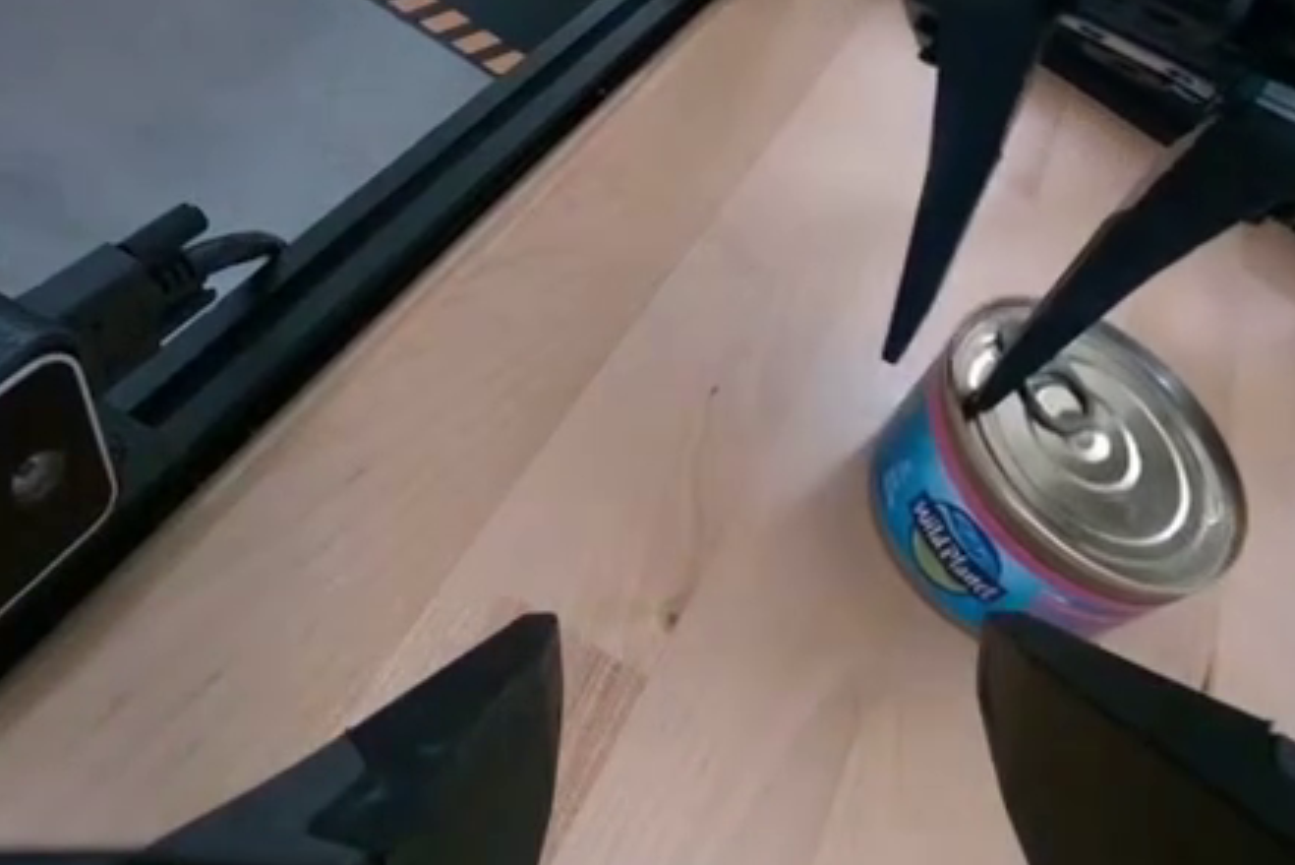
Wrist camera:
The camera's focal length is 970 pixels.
Input: Let me know the depth of the blue-and-pink labelled tin. Measure in mm. Answer in JSON.
Output: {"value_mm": 217}
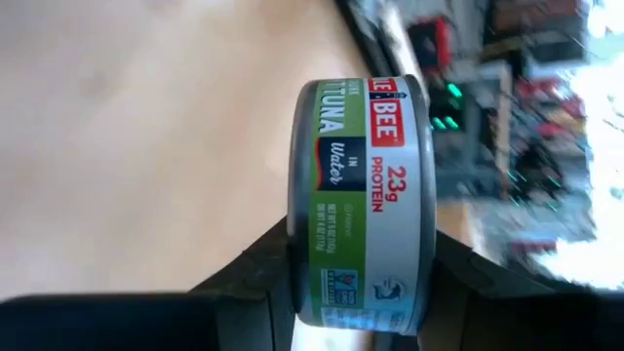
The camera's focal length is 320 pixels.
Input: Let me know the depth of the green label. Measure in mm. Answer in JSON.
Output: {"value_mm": 76}
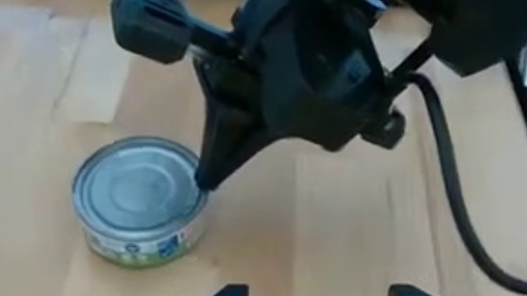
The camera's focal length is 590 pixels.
Input: Let me know the depth of the tin. Measure in mm. Answer in JSON.
Output: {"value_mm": 363}
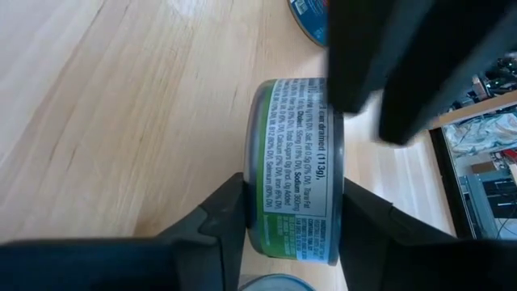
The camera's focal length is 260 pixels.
Input: Let me know the depth of the green-labelled tin. Measure in mm. Answer in JSON.
Output: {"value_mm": 89}
